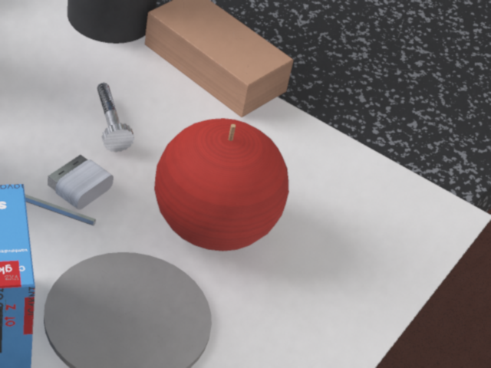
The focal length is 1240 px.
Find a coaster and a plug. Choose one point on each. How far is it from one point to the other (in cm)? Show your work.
Coaster: at (126, 314), depth ~ 66.3 cm
Plug: at (80, 182), depth ~ 71.6 cm
Offset in the image plane ~ 7.8 cm
Depth offset = 71.6 - 66.3 = 5.3 cm
Total distance = sqrt(offset in the image plane**2 + depth offset**2) = sqrt(7.8**2 + 5.3**2) = 9.4 cm
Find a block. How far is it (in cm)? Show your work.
Pixel: (219, 54)
Opposite edges: (159, 7), (277, 96)
Apparent size = sqrt((277 - 159)**2 + (96 - 7)**2) = 148 px
Actual size ~ 9.8 cm
Depth = focal length * actual size / apparent size = 1240 * 9.8 / 148 = 82.1 cm
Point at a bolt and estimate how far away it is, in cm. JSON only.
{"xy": [115, 129], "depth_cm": 74.3}
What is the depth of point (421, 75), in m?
0.858
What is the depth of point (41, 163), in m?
0.739
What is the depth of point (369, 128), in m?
0.810
